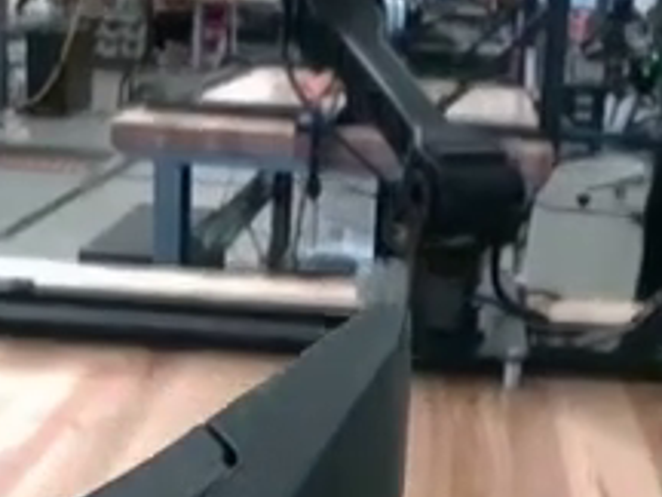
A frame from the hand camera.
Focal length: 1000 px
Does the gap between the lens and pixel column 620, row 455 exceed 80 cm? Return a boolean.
False

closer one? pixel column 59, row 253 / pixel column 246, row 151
Pixel column 246, row 151

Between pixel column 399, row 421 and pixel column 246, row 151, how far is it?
171.1 cm

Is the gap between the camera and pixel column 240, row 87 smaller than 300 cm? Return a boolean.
True

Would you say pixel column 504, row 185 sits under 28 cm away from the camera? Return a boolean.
False

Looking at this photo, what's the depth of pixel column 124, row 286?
84.3 cm

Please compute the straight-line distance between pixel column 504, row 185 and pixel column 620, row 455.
20.5 cm

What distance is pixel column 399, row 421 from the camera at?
9.7 cm

